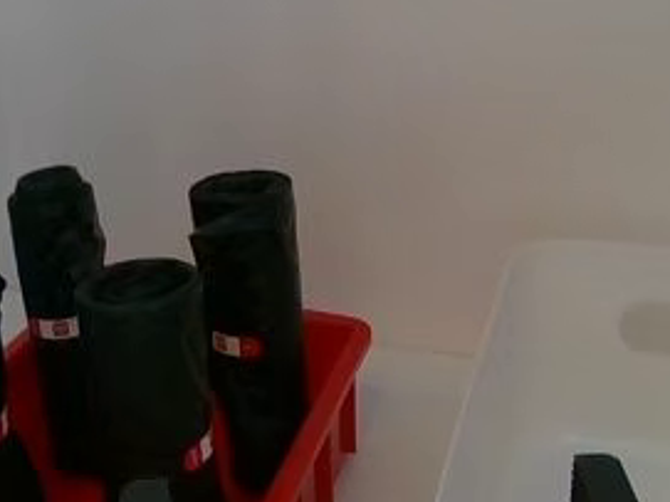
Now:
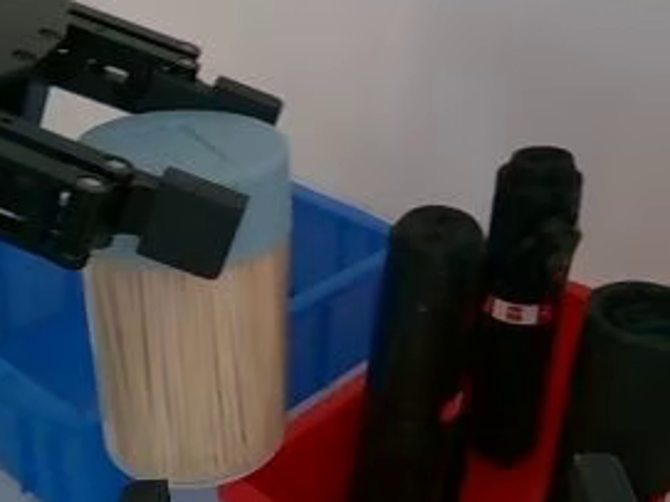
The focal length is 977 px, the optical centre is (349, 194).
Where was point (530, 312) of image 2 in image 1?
[74, 324]
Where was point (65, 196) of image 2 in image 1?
moved
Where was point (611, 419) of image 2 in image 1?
[125, 387]
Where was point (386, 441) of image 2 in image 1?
out of view
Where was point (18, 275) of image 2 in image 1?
out of view
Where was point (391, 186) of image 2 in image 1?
out of view
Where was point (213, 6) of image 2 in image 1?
out of view
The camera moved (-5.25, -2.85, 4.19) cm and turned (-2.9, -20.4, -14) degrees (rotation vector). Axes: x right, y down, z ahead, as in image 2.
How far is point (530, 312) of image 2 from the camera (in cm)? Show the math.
Match in image 1: (74, 324)
Lens distortion: small
Corrected for the turn = (74, 324) rotated by (2.9, 20.4, 14) degrees = (410, 244)
Shift in x = 410 - 530 = -120 px
Pixels from centre = 410 - 349 = 61 px
Depth = (focal length · move right - pixels from centre · move ahead) / shift = (977 · (-5.25) - 61 · 4.19) / (-120) = (-5129.25 - 255.59) / (-120) = -5384.84 / (-120) = 44.9 cm
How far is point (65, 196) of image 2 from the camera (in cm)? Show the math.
Match in image 1: it moved, so can't triangulate
Depth ≈ 18.1 cm
